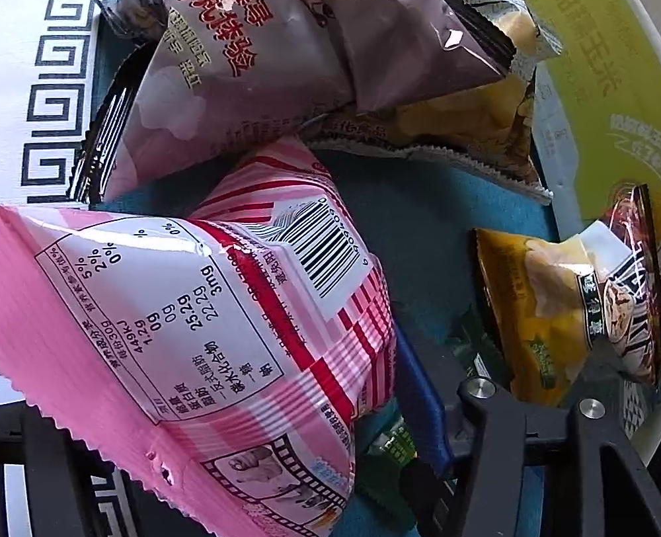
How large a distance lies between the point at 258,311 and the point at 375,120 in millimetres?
90

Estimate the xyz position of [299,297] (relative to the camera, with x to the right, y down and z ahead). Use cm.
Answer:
(-0.6, 0.6, 7.8)

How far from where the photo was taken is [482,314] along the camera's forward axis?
8.15 inches

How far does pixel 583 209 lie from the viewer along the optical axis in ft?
0.771

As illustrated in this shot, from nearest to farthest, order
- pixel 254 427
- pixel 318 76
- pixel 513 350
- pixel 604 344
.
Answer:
pixel 254 427 → pixel 318 76 → pixel 604 344 → pixel 513 350

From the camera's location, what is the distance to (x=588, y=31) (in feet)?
0.648

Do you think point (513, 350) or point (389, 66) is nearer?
point (389, 66)

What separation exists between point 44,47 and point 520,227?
0.277 meters

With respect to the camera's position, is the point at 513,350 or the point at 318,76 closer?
the point at 318,76

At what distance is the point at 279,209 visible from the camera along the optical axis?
9.0cm

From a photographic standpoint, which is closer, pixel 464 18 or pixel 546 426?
pixel 546 426

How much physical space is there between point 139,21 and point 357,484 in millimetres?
194

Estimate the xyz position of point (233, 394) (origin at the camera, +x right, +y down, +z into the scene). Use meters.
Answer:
(-0.017, 0.023, 0.070)

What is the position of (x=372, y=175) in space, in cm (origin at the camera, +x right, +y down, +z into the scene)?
(2.0, -4.2, 18.4)

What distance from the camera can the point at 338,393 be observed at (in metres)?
0.081

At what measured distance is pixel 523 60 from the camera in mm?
125

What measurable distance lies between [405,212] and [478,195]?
0.064 m

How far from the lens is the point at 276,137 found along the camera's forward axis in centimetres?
10.9

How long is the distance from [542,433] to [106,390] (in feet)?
0.283

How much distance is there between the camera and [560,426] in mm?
77

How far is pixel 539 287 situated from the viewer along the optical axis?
0.184 m

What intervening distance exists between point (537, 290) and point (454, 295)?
4.3 centimetres

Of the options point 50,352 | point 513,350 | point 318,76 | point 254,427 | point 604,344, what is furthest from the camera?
point 513,350
